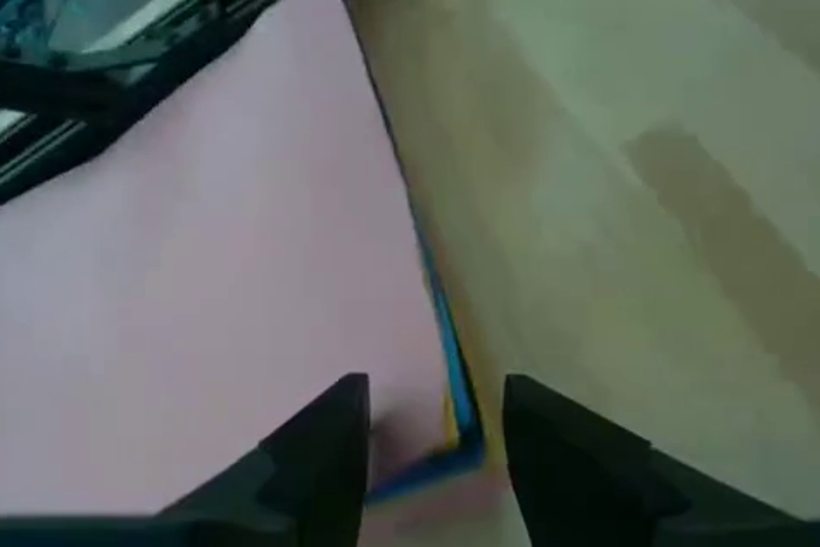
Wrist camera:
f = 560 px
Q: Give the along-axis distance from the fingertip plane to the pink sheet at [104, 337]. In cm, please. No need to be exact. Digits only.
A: 8
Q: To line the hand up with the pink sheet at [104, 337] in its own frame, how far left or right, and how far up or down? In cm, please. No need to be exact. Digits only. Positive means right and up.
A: (-11, -2)
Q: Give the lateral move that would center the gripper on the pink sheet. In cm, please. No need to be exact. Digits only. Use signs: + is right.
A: -11
